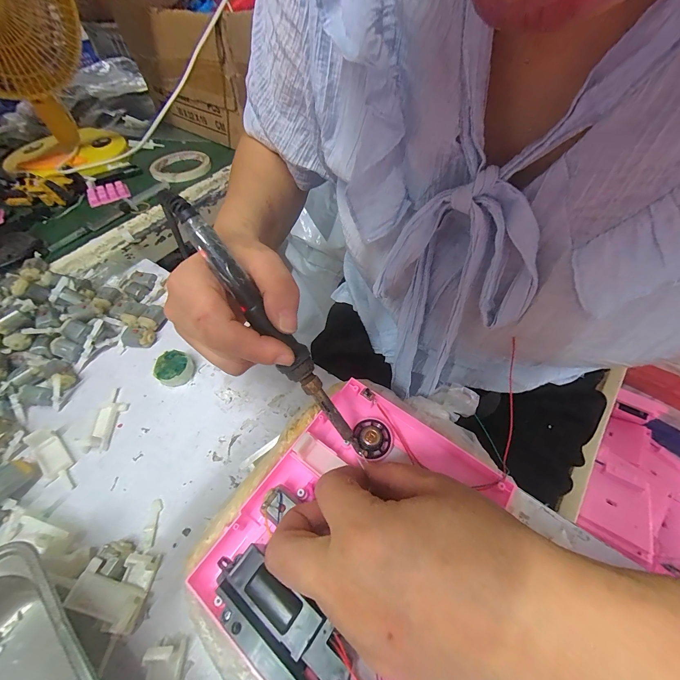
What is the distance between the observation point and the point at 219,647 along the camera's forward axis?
6.73 inches

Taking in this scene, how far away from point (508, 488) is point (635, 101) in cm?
20.5

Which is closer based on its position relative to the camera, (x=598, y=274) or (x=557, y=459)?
(x=598, y=274)

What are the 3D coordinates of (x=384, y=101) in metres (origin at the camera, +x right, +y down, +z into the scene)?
(0.024, -0.129, 0.167)

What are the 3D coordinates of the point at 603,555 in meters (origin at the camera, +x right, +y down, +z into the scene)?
(0.178, 0.146, 0.209)

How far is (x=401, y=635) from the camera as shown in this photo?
115 millimetres

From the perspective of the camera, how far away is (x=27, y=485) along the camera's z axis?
24.4 centimetres

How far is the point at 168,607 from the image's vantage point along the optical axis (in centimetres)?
20.1

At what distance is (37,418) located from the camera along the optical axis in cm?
28.0

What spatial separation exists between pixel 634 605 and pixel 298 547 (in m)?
0.125

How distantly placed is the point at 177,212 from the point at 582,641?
252mm

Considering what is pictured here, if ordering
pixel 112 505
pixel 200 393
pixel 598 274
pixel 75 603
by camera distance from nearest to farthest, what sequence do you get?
1. pixel 598 274
2. pixel 75 603
3. pixel 112 505
4. pixel 200 393

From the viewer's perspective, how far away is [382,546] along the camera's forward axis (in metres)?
0.122

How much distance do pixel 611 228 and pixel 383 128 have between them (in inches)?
5.15

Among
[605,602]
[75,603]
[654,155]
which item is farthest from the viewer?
[75,603]

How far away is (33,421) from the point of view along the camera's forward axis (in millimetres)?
279

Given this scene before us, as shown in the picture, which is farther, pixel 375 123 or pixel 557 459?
pixel 557 459

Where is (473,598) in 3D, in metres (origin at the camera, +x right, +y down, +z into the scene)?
(0.047, 0.090, 0.108)

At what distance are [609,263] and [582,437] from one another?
27.3 centimetres

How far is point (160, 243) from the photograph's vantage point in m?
0.444

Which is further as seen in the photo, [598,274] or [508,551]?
[598,274]

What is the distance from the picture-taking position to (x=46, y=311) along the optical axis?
1.038 ft

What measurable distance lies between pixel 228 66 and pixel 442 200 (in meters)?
0.503
